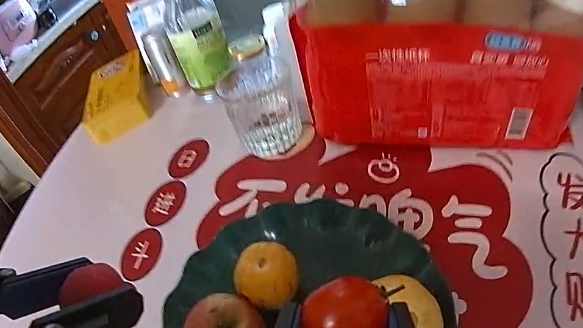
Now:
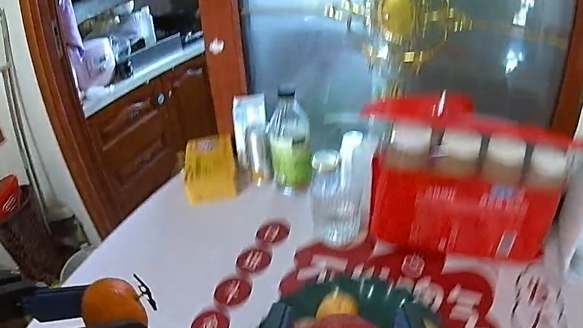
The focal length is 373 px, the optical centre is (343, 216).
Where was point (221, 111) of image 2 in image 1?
[121, 25]
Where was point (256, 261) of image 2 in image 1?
[168, 203]
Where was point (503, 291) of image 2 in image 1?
[523, 196]
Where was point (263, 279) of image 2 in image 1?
[177, 227]
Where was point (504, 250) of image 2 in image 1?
[518, 132]
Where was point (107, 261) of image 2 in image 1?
[18, 246]
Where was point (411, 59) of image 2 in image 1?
out of view
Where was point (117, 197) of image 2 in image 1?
hidden
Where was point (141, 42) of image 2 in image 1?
out of view
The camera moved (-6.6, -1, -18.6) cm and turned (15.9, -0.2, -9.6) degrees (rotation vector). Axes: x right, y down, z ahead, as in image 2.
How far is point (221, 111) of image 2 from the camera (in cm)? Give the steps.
Match in image 1: (121, 25)
Lens distortion: too large to triangulate
Estimated depth ≈ 76.3 cm
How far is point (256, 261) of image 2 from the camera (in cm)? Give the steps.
Match in image 1: (168, 203)
Lens distortion: too large to triangulate
Estimated depth ≈ 57.0 cm
